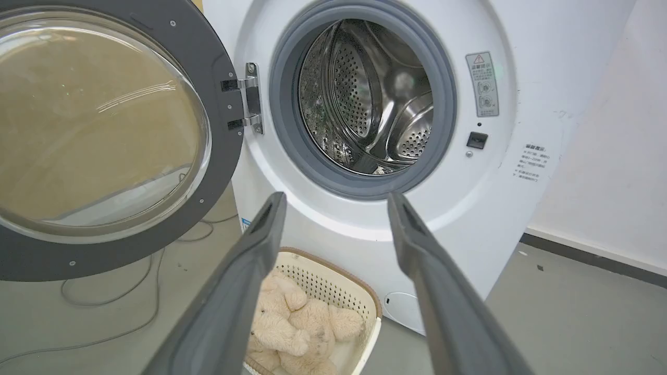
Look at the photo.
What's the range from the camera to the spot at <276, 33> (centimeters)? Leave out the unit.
43.7

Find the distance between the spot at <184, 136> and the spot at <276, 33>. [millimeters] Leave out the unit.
233

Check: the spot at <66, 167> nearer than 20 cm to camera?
Nope.

